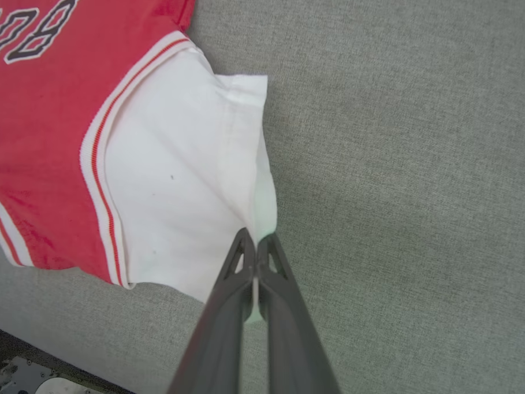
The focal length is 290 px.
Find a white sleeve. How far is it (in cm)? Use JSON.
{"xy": [192, 189], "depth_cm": 15.2}
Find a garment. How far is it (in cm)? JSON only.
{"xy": [19, 56], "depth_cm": 18.1}
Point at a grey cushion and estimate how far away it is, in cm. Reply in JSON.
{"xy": [443, 110], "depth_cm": 15.9}
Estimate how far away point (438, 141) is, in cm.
15.7
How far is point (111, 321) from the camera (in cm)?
18.4
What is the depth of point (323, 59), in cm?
17.0
